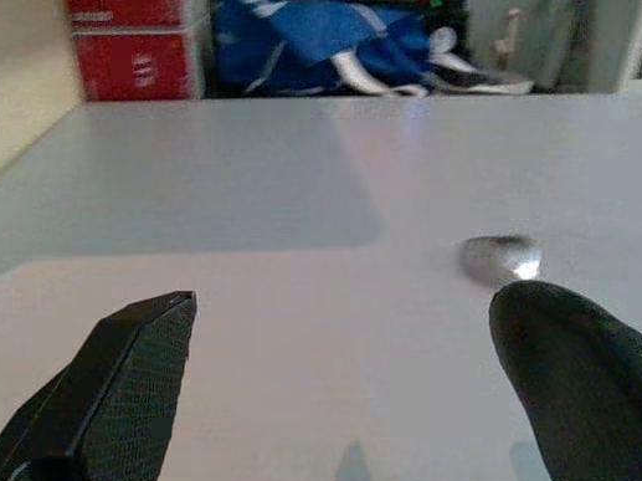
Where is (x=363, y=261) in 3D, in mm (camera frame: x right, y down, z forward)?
(28, 14, 343)

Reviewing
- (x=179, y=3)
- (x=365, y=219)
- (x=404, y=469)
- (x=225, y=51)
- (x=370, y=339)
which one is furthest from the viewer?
(x=225, y=51)

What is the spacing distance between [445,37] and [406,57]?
0.631 ft

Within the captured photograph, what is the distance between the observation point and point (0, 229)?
14.88 inches

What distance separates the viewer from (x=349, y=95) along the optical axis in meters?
0.83

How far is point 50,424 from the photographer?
6.1cm

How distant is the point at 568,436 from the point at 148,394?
65 mm

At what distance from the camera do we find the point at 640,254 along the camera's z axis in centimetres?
35.8

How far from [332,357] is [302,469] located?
6.7cm

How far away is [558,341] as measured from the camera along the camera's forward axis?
8.2 centimetres

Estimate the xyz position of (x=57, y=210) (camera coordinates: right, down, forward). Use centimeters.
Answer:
(-21.1, -2.4, 40.8)

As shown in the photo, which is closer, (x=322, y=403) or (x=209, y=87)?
(x=322, y=403)

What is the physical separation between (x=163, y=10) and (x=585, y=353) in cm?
73.1

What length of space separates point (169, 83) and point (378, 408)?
626 millimetres

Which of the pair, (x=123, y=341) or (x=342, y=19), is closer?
(x=123, y=341)

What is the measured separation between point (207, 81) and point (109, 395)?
2.711 feet

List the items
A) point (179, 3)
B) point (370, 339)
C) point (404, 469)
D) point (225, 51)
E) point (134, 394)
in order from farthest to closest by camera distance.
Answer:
point (225, 51) → point (179, 3) → point (370, 339) → point (404, 469) → point (134, 394)

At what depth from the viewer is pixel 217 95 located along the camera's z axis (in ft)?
2.80

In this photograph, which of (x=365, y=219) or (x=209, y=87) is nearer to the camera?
(x=365, y=219)

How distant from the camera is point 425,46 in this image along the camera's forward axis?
0.93m

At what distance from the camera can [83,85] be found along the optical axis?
27.92 inches

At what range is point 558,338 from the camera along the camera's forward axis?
0.269ft

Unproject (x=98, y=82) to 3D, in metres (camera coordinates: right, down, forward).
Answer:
(-0.307, -0.217, 0.710)
